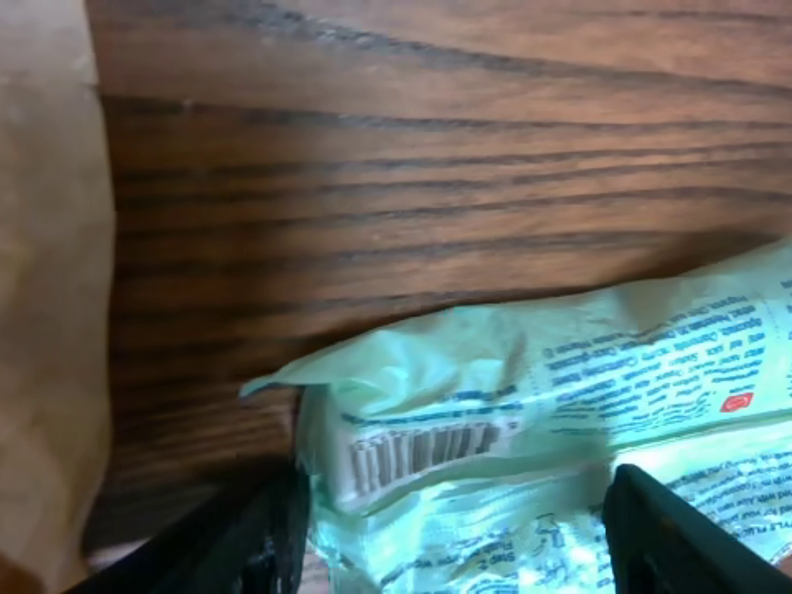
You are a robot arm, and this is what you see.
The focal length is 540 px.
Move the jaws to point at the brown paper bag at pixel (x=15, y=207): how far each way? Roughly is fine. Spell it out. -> Left: two inches, up: two inches
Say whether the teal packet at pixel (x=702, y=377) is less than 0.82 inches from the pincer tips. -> Nope
